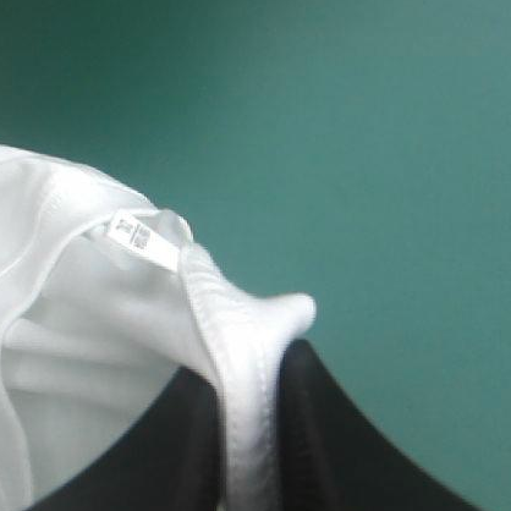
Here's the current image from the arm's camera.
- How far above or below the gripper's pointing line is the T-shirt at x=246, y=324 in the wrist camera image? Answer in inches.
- 0.7 inches up.
